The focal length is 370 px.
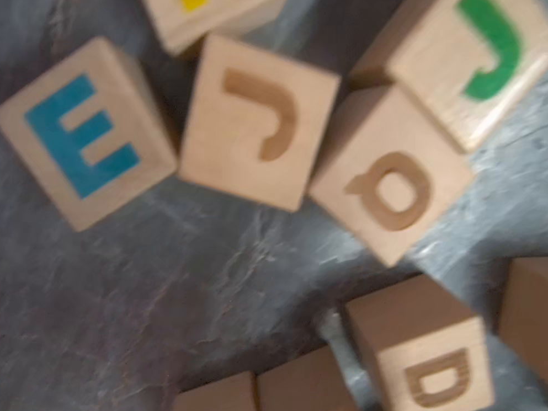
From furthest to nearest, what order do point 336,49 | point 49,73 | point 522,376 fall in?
point 522,376 > point 336,49 > point 49,73

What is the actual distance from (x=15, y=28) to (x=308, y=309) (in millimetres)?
116

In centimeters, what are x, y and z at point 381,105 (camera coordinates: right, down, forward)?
(2.3, -2.0, 8.6)

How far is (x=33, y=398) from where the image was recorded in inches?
4.84

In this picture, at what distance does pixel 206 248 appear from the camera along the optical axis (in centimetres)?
11.9

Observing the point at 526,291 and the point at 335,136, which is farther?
the point at 526,291

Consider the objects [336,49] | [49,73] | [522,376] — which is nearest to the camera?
[49,73]

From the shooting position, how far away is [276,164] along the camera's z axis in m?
0.09

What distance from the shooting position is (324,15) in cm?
10.9

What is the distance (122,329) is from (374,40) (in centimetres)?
11.5

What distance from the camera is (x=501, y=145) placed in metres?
0.12

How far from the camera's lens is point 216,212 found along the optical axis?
117 mm

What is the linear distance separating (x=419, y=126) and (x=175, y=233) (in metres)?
0.07

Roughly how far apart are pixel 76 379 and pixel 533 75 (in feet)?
0.52

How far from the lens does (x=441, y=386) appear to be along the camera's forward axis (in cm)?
10.4

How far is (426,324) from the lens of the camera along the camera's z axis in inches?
4.11

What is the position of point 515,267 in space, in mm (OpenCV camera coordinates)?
(81, 20, 129)

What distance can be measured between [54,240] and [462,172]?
116mm

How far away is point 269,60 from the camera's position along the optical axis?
8.2 cm

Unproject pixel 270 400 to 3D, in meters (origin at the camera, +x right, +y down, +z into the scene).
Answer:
(-0.001, 0.060, 0.116)

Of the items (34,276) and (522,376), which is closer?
(34,276)

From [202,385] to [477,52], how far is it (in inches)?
4.82

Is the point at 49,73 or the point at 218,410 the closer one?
the point at 49,73
